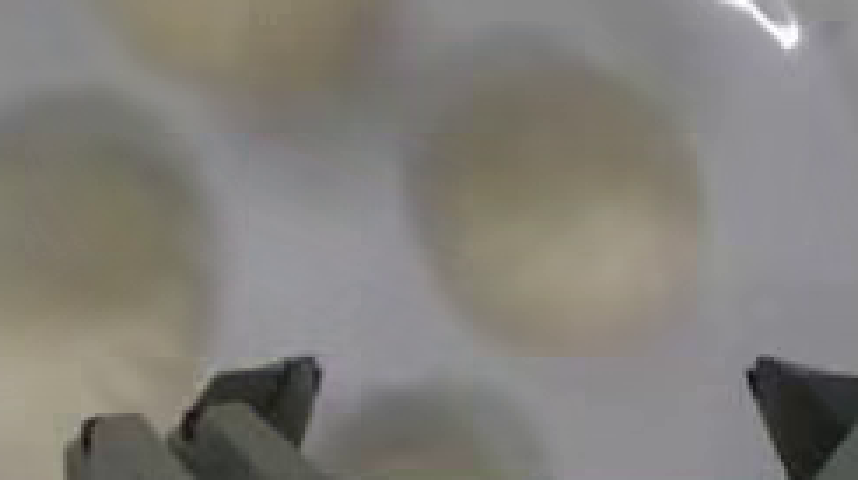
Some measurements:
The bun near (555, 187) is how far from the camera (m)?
0.322 m

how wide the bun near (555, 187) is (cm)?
8.4 cm

